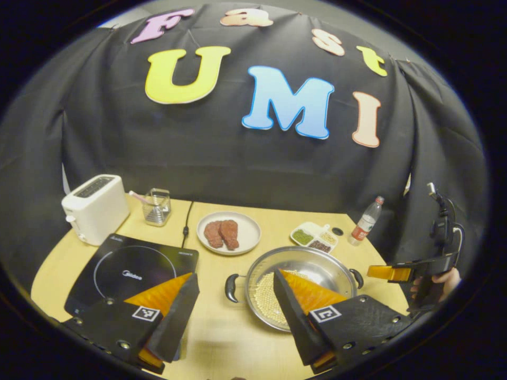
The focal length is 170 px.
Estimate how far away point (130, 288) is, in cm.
26.7
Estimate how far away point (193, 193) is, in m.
0.763
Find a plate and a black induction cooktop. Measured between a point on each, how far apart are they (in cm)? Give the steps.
Plate: pixel (249, 233), depth ≈ 59.1 cm
Black induction cooktop: pixel (132, 266), depth ≈ 32.9 cm
Offset across the image ≈ 31.3 cm
Depth offset = 59.1 - 32.9 = 26.2 cm
Total distance = sqrt(offset across the image^2 + depth offset^2) = sqrt(31.3^2 + 26.2^2) = 40.8 cm
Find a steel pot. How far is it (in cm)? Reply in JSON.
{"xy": [317, 260], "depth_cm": 41.9}
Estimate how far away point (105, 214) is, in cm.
42.2
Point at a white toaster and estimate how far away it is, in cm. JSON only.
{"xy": [95, 205], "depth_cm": 37.0}
